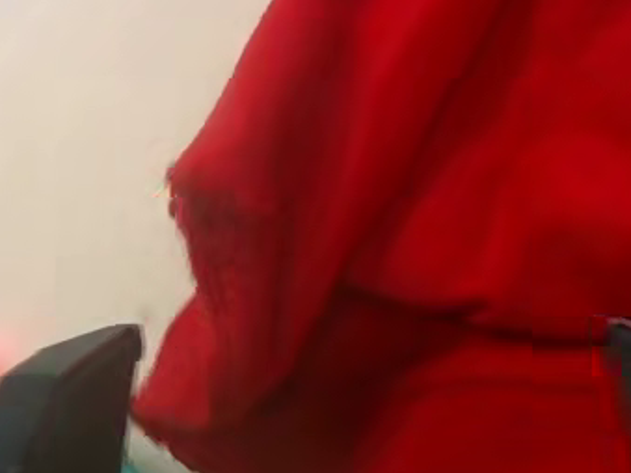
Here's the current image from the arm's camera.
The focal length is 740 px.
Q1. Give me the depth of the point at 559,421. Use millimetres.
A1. 106 millimetres

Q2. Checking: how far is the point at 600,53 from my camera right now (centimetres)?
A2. 13.0 centimetres

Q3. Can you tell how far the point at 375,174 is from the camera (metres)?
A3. 0.130 metres

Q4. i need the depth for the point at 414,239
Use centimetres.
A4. 13.1 centimetres

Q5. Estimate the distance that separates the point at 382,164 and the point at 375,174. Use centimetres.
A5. 0.2 centimetres

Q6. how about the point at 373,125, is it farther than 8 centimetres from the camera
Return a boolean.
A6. True

